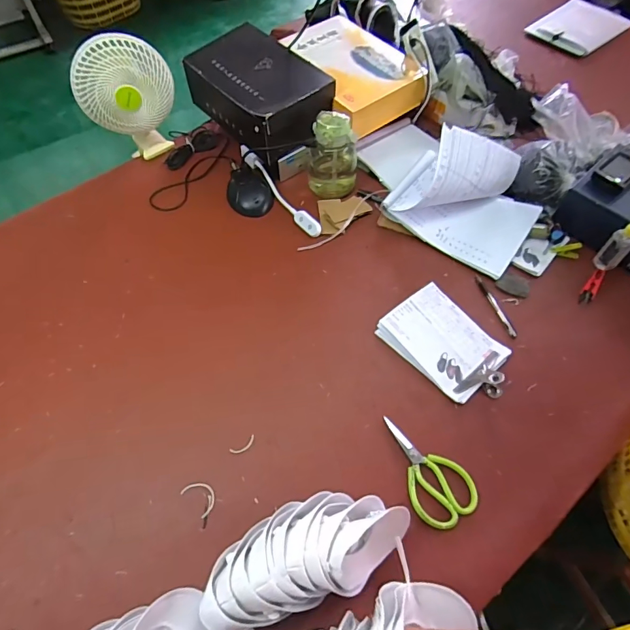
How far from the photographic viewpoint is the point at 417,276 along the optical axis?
0.916 m

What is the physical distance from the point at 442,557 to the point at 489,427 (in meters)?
0.225

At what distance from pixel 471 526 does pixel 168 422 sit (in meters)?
0.531

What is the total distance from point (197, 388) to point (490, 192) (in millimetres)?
786

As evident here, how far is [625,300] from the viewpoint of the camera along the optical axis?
853 millimetres

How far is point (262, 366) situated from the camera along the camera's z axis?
2.714ft

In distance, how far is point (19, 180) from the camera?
205.1 cm

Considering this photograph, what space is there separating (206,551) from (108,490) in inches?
7.66

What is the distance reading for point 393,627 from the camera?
0.473 metres

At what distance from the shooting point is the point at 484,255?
926 mm

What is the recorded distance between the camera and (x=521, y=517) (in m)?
0.653

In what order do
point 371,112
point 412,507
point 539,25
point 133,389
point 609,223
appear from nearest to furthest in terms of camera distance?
point 412,507 < point 133,389 < point 609,223 < point 371,112 < point 539,25

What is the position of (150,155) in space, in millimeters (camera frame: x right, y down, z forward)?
(-426, -414, 1101)

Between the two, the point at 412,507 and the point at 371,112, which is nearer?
the point at 412,507

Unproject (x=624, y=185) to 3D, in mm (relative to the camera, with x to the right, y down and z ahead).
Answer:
(646, -269, 887)

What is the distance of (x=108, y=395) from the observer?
2.576 feet

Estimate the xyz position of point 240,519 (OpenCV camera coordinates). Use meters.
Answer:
(-0.118, 0.327, 0.677)

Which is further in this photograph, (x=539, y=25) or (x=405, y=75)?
(x=539, y=25)

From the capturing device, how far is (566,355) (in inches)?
31.21

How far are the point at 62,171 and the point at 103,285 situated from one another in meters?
1.541

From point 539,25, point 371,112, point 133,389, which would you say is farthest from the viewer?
point 539,25

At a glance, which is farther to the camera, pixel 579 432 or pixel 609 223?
pixel 609 223

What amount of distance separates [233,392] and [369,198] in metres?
0.558
